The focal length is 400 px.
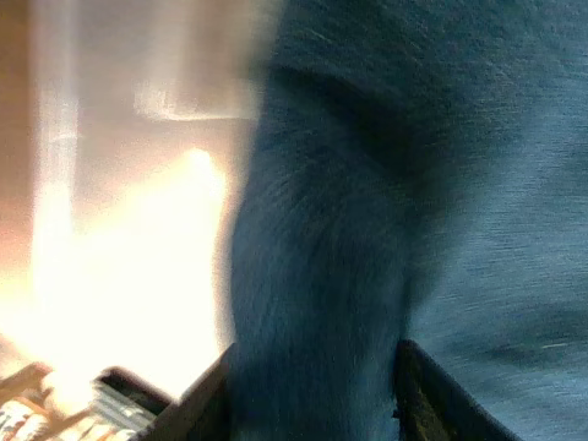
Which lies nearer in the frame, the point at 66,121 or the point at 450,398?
the point at 450,398

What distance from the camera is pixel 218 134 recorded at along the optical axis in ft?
0.93

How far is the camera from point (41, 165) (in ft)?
1.25

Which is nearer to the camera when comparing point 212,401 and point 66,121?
point 212,401

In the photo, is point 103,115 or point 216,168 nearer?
point 216,168

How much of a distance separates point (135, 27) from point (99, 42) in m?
0.04

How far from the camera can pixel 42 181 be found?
38.7 cm

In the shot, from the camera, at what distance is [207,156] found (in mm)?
293

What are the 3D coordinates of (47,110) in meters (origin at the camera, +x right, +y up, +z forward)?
(-0.206, 0.092, 0.352)

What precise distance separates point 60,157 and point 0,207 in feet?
0.42

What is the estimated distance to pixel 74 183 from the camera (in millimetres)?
367

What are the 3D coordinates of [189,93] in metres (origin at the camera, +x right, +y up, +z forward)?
(-0.072, 0.088, 0.285)

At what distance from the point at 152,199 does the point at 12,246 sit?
8.72 inches

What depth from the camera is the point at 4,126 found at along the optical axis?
385 mm

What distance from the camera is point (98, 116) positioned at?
1.082ft

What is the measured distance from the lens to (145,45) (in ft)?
0.95

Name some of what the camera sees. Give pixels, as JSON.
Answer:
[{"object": "denim", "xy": [488, 184]}]

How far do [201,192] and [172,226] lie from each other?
0.157 ft
